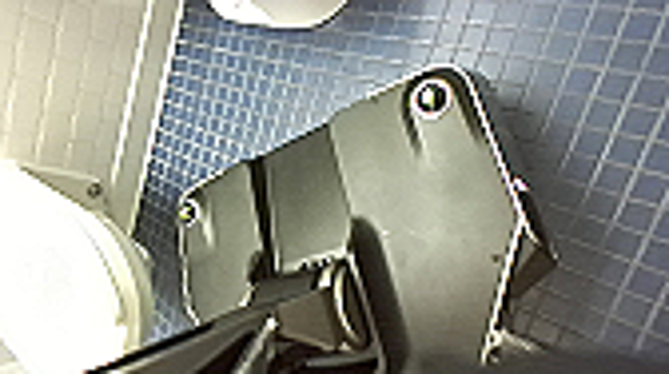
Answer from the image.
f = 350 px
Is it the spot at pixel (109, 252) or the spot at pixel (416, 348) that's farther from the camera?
Farther: the spot at pixel (109, 252)
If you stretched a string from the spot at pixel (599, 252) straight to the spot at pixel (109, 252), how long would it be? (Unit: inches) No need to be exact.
~37 inches
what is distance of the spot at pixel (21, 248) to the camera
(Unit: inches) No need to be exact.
Roughly 30 inches from the viewpoint.
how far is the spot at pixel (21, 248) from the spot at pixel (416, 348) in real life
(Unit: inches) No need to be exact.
About 34 inches apart.
